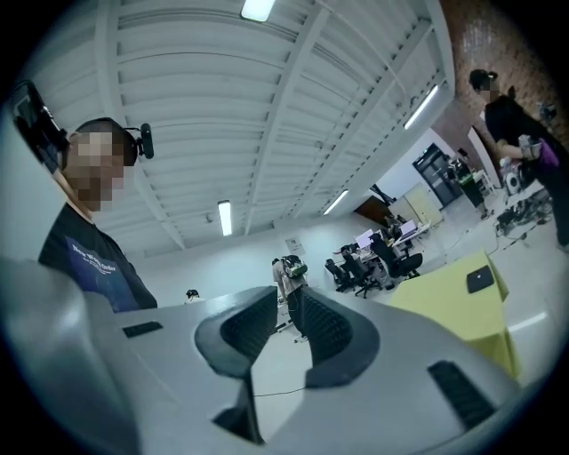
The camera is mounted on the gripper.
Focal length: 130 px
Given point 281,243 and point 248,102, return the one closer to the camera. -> Should be point 248,102.
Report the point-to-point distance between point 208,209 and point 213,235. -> I'd say 1.14 meters.
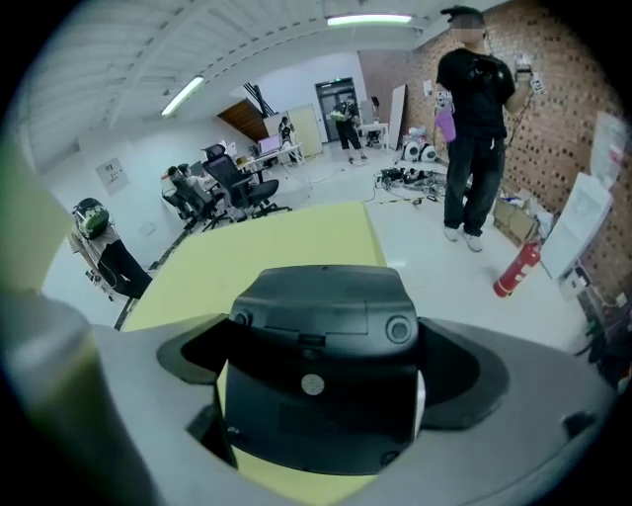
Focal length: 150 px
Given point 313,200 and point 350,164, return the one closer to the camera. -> Should be point 313,200.
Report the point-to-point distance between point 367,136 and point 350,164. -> I'd say 2.43 meters.
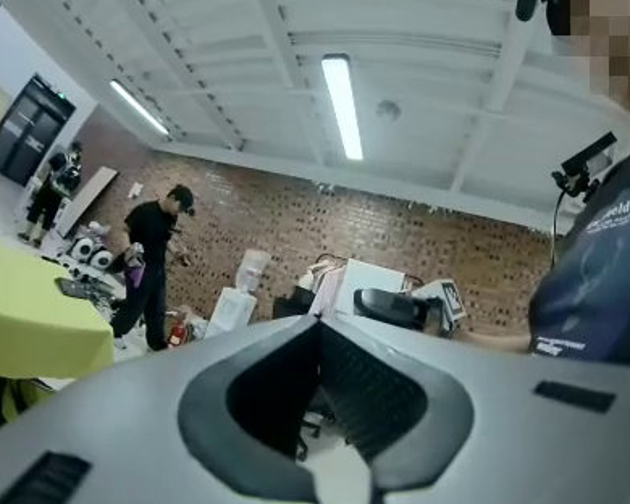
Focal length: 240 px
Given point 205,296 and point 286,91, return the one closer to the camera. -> Should be point 286,91.
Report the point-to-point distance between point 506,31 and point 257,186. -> I'd say 3.30 meters.
